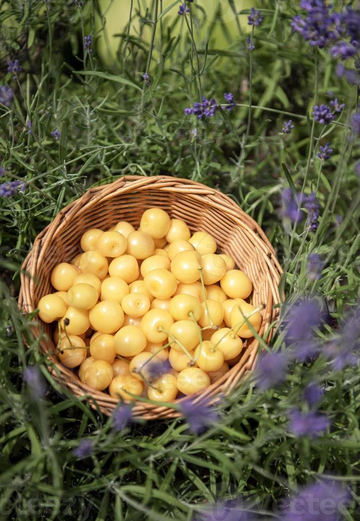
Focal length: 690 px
Q: Is the yellow cherry seen at (156, 325) at less than 1 m from the camera? Reply YES or NO.
A: YES.
Q: Say how much deeper the pile of yellow cherries seen at (149, 310) sits than the purple lavender flower seen at (302, 320). Give it in m. Digits only.
A: 0.132
Q: Let me know the depth of the single yellow cherry with stem seen at (106, 317). Give it in m. Digits only.
A: 0.456
Q: the depth at the wicker basket seen at (131, 210) in m? Digits only.
A: 0.514
Q: Distance, the yellow cherry seen at (156, 325) to the purple lavender flower seen at (302, 320) in m? Digits only.
A: 0.131
Q: depth from camera for the woven basket rim seen at (169, 188)
Give it in m. Digits only.
A: 0.484
Q: Tell me how far into the scene pixel (232, 343) sits, measured from the camera. Give it in m. Digits only.
A: 0.449
